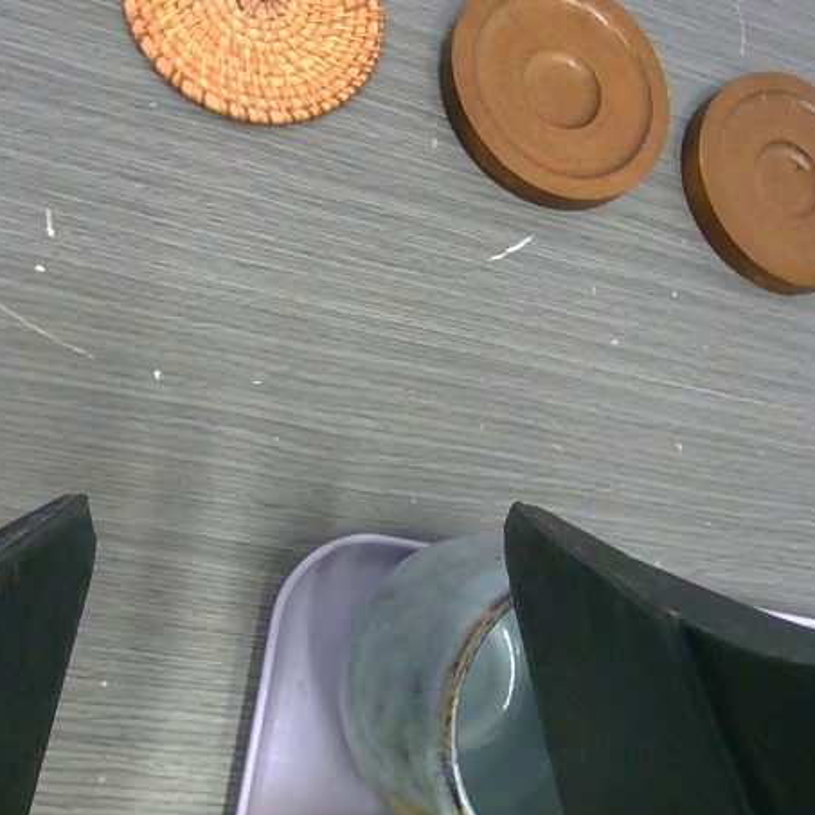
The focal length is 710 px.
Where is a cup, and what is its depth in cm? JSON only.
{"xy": [438, 700], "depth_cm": 17.4}
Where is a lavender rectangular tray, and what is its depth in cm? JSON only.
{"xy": [304, 805], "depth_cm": 24.2}
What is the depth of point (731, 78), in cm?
34.9
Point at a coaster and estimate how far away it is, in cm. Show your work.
Location: (258, 62)
Opposite edges: (152, 62), (375, 62)
Apparent span = 375 - 152 = 223 px
Real span: about 9.1 cm
Distance = focal length * real span / apparent span = 710 * 9.1 / 223 = 29.0 cm
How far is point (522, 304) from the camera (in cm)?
29.8
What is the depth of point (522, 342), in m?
0.295
